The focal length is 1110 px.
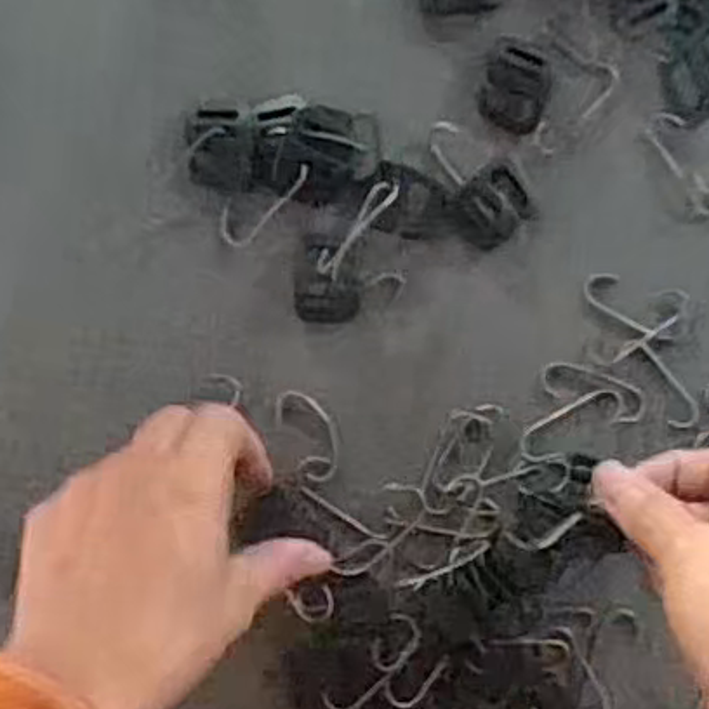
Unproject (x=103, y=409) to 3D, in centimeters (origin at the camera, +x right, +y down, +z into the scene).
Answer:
(-9.5, 2.1, 42.6)

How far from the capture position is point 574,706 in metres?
0.423

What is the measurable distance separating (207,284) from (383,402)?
8.0 centimetres

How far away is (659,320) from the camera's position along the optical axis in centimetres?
43.0

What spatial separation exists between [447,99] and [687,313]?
12.4 cm

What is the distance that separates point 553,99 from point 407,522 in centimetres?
17.1

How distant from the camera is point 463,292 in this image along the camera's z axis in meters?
0.430

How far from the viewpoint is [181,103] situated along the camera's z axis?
429mm

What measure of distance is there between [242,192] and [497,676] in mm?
210

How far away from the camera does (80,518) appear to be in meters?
0.356

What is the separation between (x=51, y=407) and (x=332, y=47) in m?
0.173

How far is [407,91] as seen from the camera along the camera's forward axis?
0.433 m

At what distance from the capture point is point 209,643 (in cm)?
35.0

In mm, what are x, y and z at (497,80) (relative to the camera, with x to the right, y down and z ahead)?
(55, -104, 433)

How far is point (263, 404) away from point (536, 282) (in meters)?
0.115

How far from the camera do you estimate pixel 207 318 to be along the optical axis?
0.427m

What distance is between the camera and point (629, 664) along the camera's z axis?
1.391ft

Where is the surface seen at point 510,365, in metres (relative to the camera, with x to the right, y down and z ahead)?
(0.061, 0.005, 0.430)
